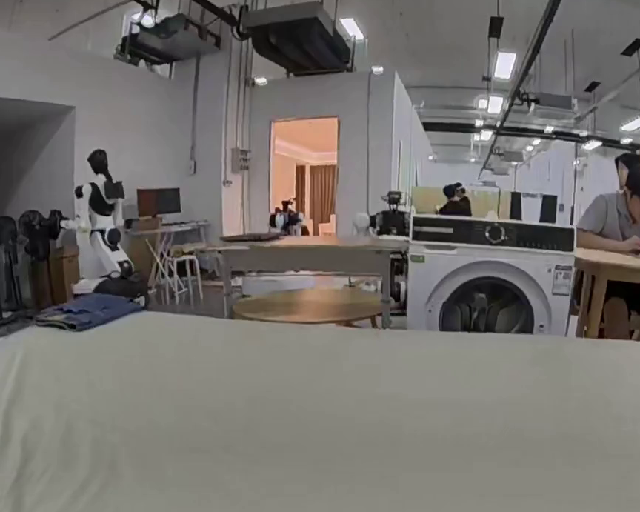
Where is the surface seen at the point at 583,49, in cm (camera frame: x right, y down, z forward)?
(541.5, -496.5, 754.7)

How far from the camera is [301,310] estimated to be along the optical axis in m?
1.846

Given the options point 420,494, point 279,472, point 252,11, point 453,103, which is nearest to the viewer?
point 420,494

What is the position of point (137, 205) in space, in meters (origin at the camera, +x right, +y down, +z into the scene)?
(-2.391, -0.735, 5.302)

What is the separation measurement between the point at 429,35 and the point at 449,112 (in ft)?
6.023

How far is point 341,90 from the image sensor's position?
6.394m

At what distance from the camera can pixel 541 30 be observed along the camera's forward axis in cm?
499.1

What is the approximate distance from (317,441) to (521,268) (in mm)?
1110

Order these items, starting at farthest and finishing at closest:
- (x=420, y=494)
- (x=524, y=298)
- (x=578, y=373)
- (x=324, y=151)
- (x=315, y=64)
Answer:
(x=324, y=151)
(x=315, y=64)
(x=524, y=298)
(x=578, y=373)
(x=420, y=494)

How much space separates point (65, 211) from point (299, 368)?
5.058 m

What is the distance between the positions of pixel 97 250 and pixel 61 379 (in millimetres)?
3443

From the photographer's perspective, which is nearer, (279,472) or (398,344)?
(279,472)

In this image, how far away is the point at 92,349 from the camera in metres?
0.866

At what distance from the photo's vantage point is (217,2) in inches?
178.38

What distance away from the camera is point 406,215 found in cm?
286.9

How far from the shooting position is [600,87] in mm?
7713

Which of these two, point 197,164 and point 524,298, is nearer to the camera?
point 524,298

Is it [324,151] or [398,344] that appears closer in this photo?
[398,344]

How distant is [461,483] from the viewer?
14.44 inches

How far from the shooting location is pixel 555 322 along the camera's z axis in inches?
51.57

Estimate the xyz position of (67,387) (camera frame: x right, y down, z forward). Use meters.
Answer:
(-0.462, 0.202, 0.654)

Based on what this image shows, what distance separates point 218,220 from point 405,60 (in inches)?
223.60

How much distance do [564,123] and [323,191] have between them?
17.430 ft
